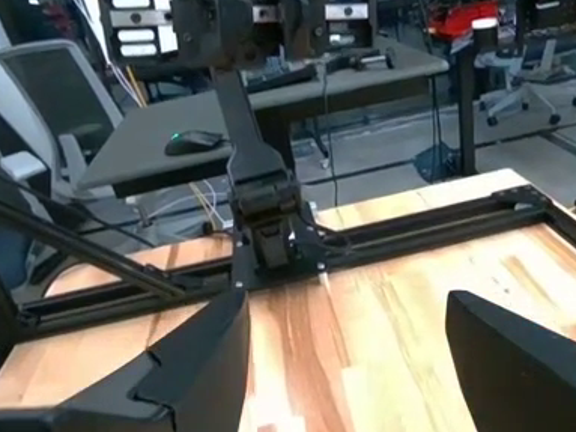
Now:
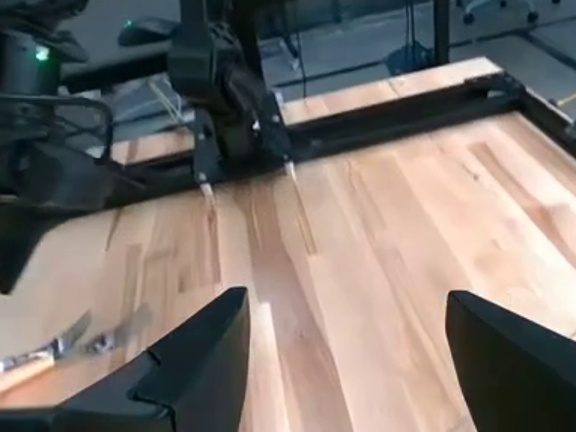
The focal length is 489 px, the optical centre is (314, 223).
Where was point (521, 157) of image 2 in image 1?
[551, 270]
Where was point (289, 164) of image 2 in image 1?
[323, 274]
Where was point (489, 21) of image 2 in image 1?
[512, 123]
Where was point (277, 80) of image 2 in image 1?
[308, 179]
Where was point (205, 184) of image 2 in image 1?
[241, 291]
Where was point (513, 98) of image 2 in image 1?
[540, 211]
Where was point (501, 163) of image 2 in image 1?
[532, 276]
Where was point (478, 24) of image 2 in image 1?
[502, 126]
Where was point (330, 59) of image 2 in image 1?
[359, 158]
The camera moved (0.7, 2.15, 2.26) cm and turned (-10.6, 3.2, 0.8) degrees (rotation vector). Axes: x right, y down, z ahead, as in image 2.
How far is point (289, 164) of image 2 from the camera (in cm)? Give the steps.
Same point in image 1: (323, 274)
Lens distortion: small
Corrected for the turn = (323, 274) rotated by (10.6, -3.2, -0.8) degrees = (296, 183)
Parallax in y = 183 - 164 = 19 px
Pixels from centre = 183 - 223 = -40 px
Depth = (focal length * move down - pixels from centre * move ahead) / parallax = (489 * 2.15 - (-40) * 2.26) / 19 = (1051.35 - (-90.4)) / 19 = 1141.75 / 19 = 60.1 cm
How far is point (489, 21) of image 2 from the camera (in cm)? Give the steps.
Same point in image 1: (512, 123)
Lens distortion: small
Corrected for the turn = (512, 123) rotated by (10.6, -3.2, -0.8) degrees = (489, 24)
Parallax in y = 24 - 21 = 3 px, too small to triangulate
Depth ≈ 316.3 cm
